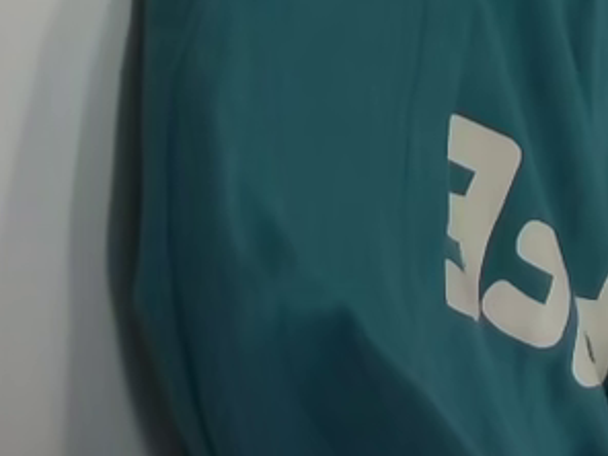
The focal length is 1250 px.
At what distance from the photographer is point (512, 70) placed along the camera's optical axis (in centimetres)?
37.0

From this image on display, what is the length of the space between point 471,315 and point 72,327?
0.15m

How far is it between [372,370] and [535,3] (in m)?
0.19

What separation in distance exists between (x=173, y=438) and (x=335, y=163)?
0.07 metres

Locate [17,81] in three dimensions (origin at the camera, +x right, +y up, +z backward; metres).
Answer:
(-0.043, 0.022, -0.195)

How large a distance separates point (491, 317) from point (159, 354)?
0.16 metres

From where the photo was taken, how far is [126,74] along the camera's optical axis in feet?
0.72

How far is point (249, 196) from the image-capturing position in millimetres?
215

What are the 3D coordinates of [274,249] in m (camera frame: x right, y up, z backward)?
(-0.005, -0.004, -0.220)

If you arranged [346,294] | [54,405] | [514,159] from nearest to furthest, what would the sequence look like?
[54,405] < [346,294] < [514,159]

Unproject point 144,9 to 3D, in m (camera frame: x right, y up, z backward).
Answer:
(-0.028, 0.039, -0.225)

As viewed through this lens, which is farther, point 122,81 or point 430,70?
point 430,70

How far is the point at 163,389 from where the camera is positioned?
0.22 m

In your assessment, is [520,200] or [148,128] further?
[520,200]

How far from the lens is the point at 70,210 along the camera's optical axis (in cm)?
20.3

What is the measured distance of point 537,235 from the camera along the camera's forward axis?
0.36m

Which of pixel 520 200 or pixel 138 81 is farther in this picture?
pixel 520 200

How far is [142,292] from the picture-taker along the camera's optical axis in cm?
20.6

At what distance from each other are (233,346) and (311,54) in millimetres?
65

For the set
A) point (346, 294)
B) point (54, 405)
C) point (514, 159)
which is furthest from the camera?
point (514, 159)

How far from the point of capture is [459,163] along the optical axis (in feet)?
1.06

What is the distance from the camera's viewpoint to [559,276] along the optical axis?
365 mm
